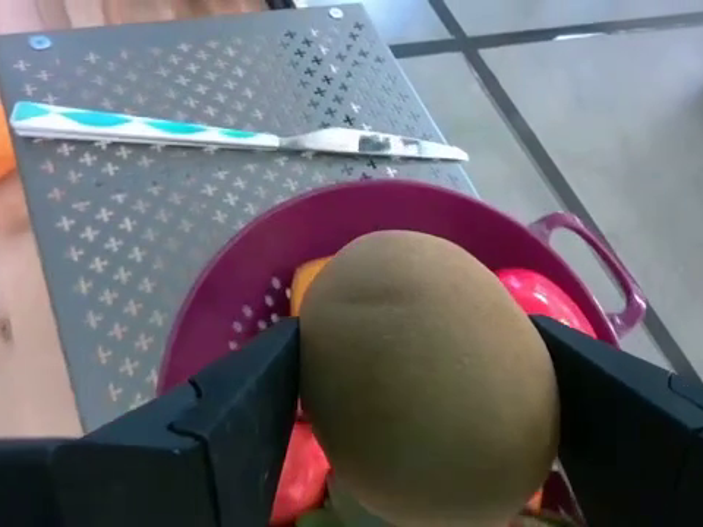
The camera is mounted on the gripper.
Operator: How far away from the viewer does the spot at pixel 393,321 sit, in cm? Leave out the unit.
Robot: 8.6
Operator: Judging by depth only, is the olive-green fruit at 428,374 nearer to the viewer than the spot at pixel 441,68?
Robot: Yes.
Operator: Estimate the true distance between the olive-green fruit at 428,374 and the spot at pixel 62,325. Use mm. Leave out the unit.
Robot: 175
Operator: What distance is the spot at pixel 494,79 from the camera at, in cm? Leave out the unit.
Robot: 183.1
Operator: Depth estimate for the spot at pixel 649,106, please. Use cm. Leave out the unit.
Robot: 196.1
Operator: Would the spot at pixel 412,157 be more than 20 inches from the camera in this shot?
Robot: No.
